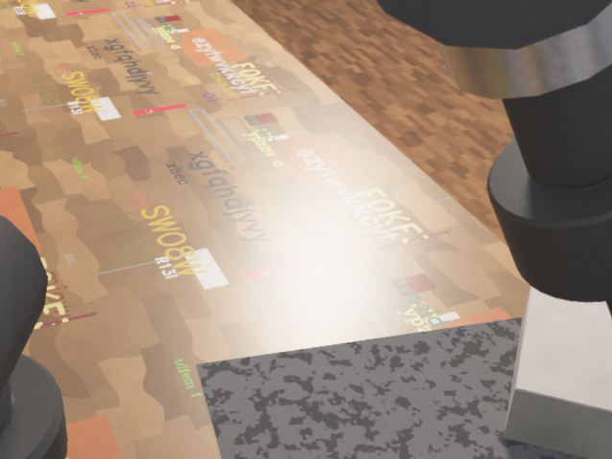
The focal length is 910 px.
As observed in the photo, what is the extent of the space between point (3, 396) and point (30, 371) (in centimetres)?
4.5

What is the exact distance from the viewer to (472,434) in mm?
529

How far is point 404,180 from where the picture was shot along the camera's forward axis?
0.773 meters

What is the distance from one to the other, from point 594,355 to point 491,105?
2.343 meters

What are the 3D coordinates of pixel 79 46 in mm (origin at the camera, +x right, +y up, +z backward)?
(-246, 199, -981)

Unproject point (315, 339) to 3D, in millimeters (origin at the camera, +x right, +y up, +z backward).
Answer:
(6, -72, -593)

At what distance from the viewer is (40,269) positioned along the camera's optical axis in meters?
0.473

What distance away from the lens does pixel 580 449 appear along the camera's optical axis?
51.6cm

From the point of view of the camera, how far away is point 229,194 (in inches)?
29.08

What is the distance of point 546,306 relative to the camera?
1.874 feet

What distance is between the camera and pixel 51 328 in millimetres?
587

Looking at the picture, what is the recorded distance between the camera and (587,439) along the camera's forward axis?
0.511 m
